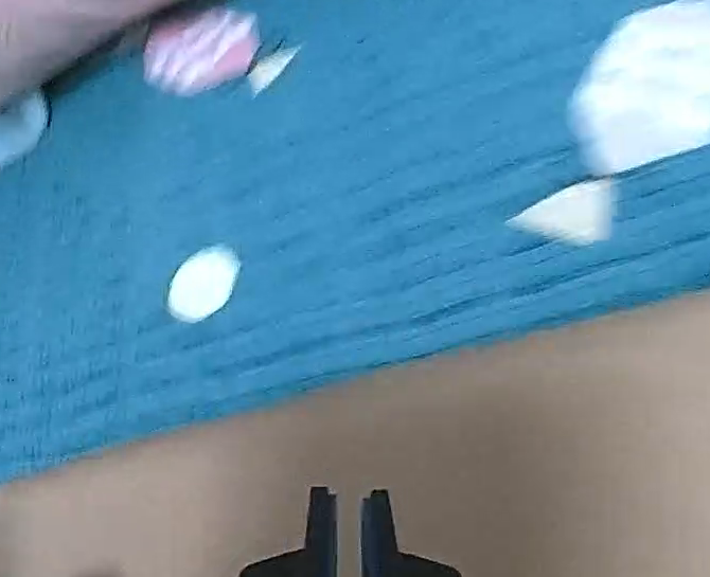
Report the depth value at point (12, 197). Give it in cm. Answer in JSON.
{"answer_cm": 46.0}
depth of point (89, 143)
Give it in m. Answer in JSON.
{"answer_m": 0.429}
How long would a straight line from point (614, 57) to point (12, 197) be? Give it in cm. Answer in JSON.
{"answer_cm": 43.0}
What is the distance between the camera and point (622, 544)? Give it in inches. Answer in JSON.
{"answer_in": 7.2}
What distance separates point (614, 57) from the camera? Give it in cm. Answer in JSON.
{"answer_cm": 27.1}
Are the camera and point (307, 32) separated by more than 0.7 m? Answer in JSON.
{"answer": false}
